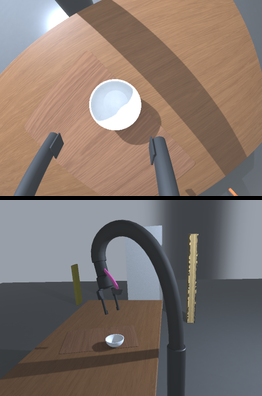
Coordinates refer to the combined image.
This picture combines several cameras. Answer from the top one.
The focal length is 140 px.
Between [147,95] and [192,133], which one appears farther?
[192,133]

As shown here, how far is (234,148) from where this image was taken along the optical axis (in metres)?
0.332

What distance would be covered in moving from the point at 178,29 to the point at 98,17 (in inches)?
7.09

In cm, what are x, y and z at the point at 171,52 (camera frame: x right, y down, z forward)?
(8.8, -9.9, 27.8)

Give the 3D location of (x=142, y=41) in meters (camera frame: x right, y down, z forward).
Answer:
(0.025, -0.119, 0.270)

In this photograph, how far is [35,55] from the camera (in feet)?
0.837

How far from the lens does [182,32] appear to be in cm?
27.3

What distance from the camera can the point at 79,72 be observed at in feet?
0.878

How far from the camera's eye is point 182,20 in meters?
0.269

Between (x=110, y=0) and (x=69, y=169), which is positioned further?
(x=69, y=169)

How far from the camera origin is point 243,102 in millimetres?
312

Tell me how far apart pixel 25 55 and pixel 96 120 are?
0.238 metres

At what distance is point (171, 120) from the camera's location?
0.981 ft

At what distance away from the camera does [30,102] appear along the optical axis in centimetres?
26.9

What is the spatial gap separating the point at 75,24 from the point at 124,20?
0.106 meters

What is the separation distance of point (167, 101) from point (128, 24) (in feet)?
0.608

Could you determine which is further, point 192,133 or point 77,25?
point 192,133
